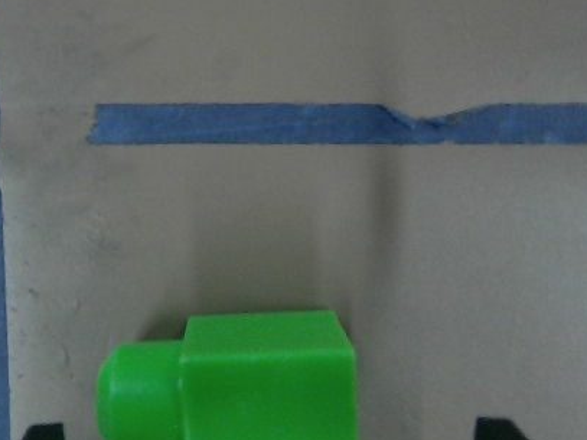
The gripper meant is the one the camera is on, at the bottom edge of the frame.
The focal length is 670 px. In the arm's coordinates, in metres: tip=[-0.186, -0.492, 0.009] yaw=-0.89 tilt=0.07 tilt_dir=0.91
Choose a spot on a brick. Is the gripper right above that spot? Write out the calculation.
Brick: pixel (250, 427)
Where the gripper would land: (265, 436)
Offset right in the image ≈ -0.004 m
Offset up in the image ≈ 0.009 m
Image right, in the arm's axes = (cos(yaw), sin(yaw)) = (cos(-0.89), sin(-0.89)) = (0.629, -0.777)
Image up, in the arm's axes = (-sin(yaw), cos(yaw)) = (0.777, 0.629)
Move = offset right · image right + offset up · image up = -0.004 · (0.629, -0.777) + 0.009 · (0.777, 0.629) = (0.004, 0.009) m
New position = tip + move = (-0.186, -0.492) + (0.004, 0.009) = (-0.182, -0.483) m
Length of the move = √(0.004² + 0.009²) = 0.010 m
Lined up (within 0.02 m)? 0.010 < 0.02, so yes
